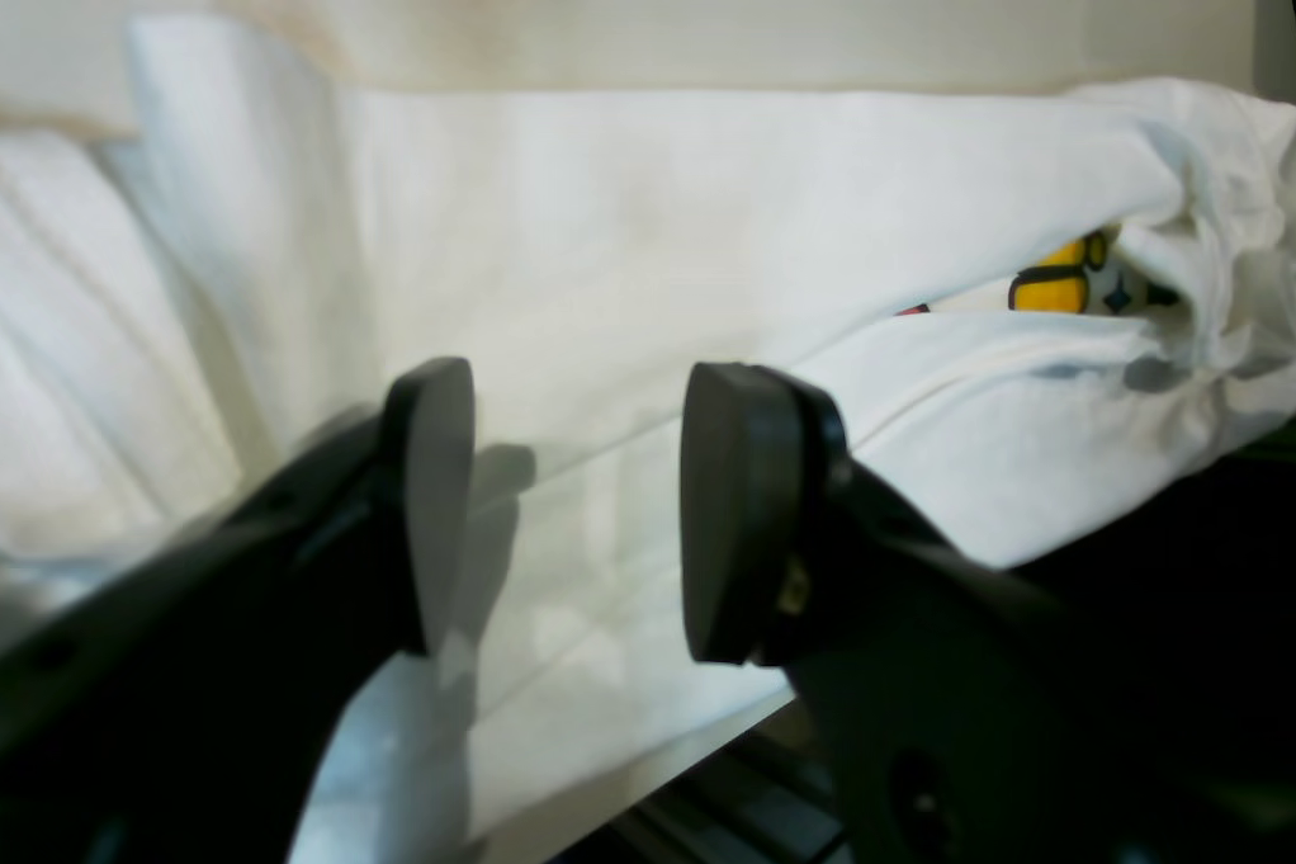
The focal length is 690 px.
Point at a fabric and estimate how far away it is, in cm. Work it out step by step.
Location: (591, 239)
Edges: (524, 810), (572, 93)
Size in the image = √((572 − 524)² + (810 − 93)²) = 719 px
True size ≈ 18.8 cm
Distance from the camera = focal length × true size / size in the image = 690 × 18.8 / 719 = 18.0 cm
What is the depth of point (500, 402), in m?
0.173
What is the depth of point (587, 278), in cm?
18.2
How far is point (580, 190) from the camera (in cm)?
17.5
